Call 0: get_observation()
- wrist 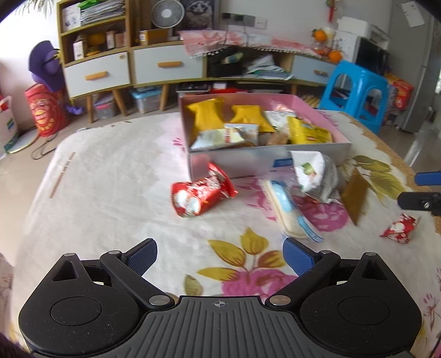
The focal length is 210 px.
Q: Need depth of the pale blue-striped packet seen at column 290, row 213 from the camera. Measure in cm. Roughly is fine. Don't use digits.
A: Twenty-one centimetres.
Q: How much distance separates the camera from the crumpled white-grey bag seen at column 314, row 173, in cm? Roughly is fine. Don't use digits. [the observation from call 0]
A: Twenty-four centimetres.
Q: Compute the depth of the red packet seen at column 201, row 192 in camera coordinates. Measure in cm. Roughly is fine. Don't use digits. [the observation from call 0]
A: Twenty-three centimetres.
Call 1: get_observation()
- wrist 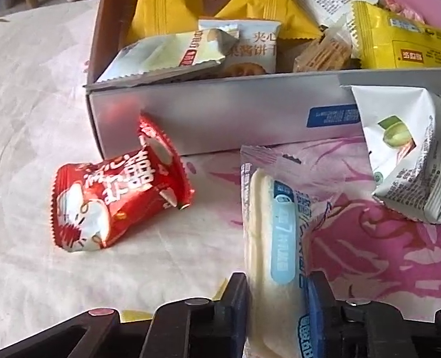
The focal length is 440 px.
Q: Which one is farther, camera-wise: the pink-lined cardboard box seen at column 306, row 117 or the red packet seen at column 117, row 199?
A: The pink-lined cardboard box.
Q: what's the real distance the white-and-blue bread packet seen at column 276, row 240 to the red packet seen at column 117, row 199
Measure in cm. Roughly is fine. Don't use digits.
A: Eight centimetres.
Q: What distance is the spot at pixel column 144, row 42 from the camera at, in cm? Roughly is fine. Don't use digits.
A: Twenty-three centimetres.
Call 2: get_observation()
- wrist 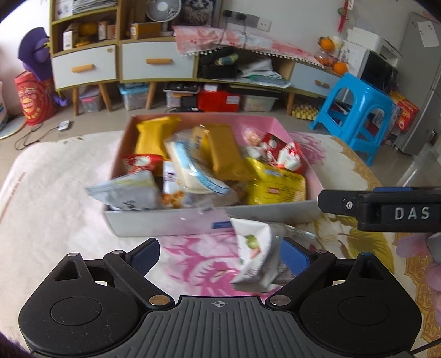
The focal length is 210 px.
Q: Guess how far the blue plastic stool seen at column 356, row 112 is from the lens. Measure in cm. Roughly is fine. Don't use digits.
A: Eighty-six centimetres.
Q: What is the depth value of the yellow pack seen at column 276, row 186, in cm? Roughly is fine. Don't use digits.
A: Twenty-three centimetres.
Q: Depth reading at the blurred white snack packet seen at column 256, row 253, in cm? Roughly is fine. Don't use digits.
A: Nineteen centimetres.
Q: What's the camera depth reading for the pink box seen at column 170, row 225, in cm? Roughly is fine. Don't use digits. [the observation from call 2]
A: Twenty centimetres.
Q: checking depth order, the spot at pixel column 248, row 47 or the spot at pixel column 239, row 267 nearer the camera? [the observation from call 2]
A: The spot at pixel column 239, row 267.
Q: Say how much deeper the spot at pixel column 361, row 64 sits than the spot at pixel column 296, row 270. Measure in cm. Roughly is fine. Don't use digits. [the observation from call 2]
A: Eighty-three centimetres.
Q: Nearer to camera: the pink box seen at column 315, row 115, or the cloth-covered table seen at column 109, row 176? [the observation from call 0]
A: The cloth-covered table.
